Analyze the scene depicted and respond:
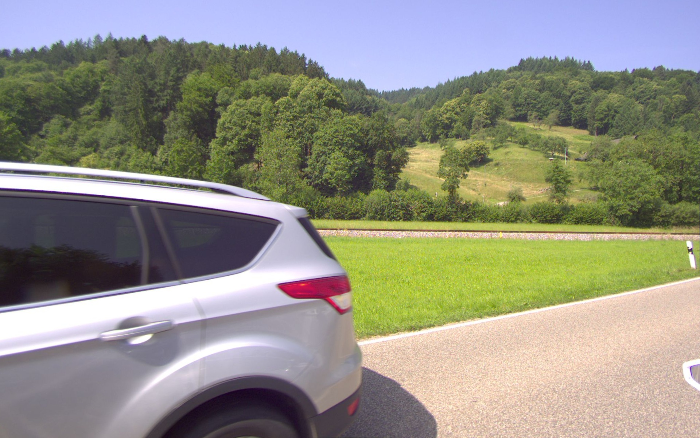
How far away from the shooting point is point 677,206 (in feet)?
207

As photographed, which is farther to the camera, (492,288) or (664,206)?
(664,206)

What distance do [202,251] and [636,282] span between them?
1145cm

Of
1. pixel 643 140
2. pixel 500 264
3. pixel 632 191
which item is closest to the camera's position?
pixel 500 264

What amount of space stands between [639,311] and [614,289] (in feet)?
8.30

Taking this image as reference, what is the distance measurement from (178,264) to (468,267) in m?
13.6

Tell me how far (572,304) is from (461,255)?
36.6ft

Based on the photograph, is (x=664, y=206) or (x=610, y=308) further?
(x=664, y=206)

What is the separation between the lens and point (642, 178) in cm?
6334

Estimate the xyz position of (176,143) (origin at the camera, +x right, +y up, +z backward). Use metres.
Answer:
(-30.92, 13.11, -63.01)

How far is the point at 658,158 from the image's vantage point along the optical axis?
74367mm

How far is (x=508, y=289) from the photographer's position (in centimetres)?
920

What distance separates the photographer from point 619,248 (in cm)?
2332

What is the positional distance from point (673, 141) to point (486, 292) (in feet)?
279

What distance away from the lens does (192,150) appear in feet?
214

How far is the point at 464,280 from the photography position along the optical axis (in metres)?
11.6

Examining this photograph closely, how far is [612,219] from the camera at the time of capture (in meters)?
67.5

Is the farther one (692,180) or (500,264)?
(692,180)

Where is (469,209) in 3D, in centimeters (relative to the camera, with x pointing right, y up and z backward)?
(2323, 233, -7161)

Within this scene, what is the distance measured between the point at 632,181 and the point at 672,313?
7119cm

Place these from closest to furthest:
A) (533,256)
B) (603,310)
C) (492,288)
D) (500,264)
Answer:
(603,310) → (492,288) → (500,264) → (533,256)

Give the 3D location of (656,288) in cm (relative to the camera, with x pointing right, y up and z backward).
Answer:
(732, -155, -864)

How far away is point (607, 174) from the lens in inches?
2617
